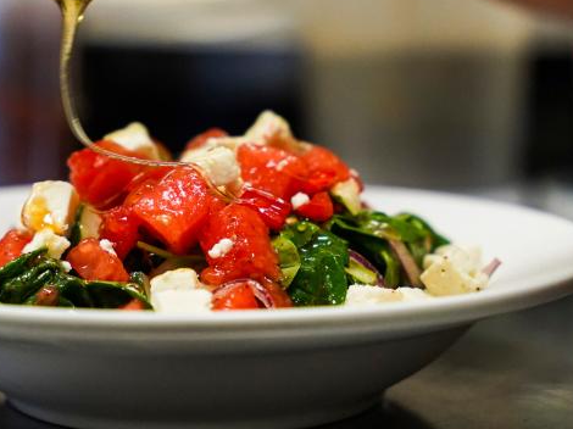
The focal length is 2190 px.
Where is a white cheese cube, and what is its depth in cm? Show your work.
Position in the image: (454, 271)
Edges: (421, 274), (479, 268)
Apparent size = sqrt((479 - 421)**2 + (274 - 268)**2) = 58 px
Physical size ~ 1.8 cm
Depth = focal length * physical size / apparent size = 2190 * 1.8 / 58 = 68.0 cm
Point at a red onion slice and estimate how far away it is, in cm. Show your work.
Position in the image: (260, 291)
Edges: (222, 283), (293, 305)
Apparent size = sqrt((293 - 222)**2 + (305 - 283)**2) = 74 px
Physical size ~ 2.2 cm
Depth = focal length * physical size / apparent size = 2190 * 2.2 / 74 = 65.1 cm
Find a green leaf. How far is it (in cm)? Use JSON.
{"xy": [62, 280], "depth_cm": 65.9}
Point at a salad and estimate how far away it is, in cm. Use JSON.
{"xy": [210, 233], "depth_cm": 66.3}
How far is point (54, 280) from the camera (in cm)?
66.3
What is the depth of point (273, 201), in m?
0.702
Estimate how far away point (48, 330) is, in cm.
57.0
